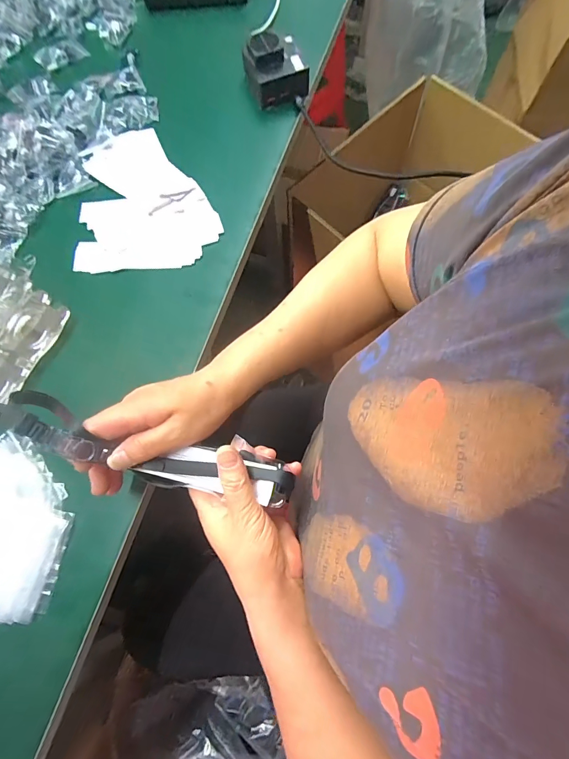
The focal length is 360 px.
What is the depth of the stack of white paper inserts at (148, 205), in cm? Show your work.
Endpoints: (79, 221), (221, 221)
Real size ~ 18.2 cm
Size in the image = 221 - 79 = 142 px
Distance = focal length * real size / size in the image = 360 * 18.2 / 142 = 46.1 cm
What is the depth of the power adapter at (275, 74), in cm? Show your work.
Endpoints: (267, 29), (267, 109)
Real size ~ 10.6 cm
Size in the image = 109 - 29 = 80 px
Distance = focal length * real size / size in the image = 360 * 10.6 / 80 = 47.7 cm
